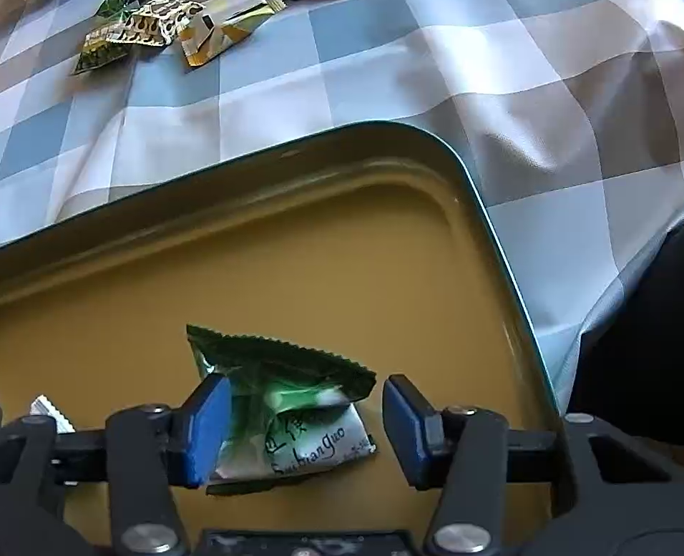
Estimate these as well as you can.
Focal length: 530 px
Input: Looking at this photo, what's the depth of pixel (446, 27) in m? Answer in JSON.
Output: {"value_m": 0.286}
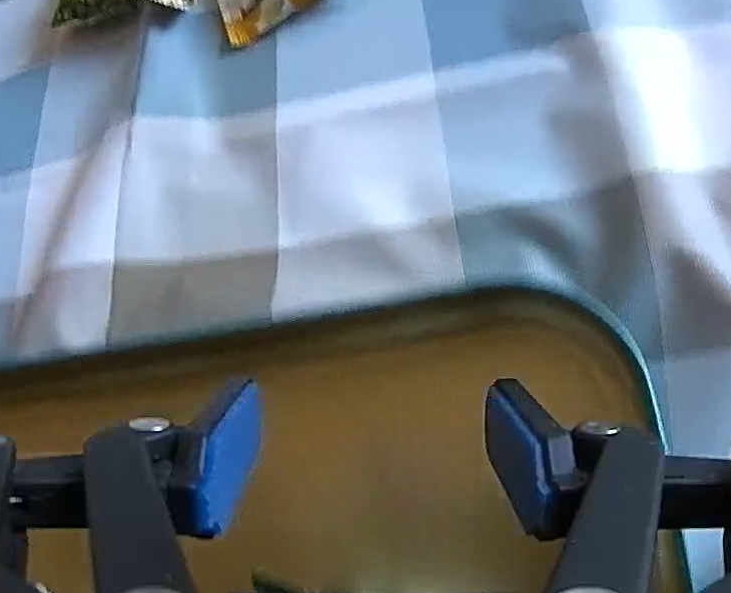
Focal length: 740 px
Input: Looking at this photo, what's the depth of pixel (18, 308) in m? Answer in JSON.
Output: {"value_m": 0.288}
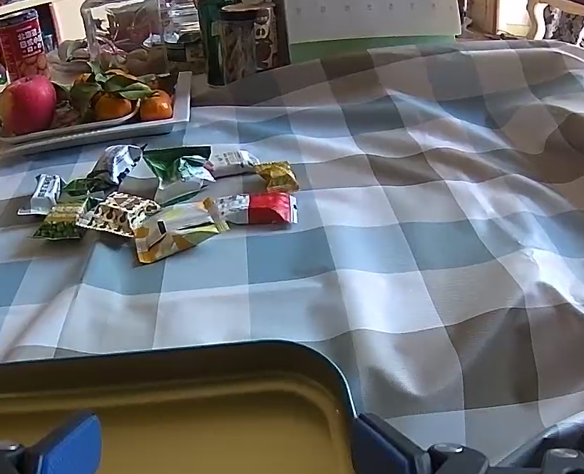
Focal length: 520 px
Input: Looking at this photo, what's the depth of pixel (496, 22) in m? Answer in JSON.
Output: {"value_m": 2.427}
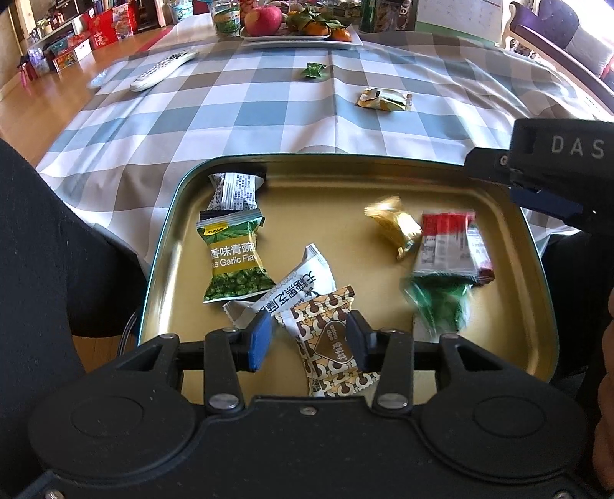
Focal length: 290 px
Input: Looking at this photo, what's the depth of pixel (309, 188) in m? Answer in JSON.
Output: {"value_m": 0.252}
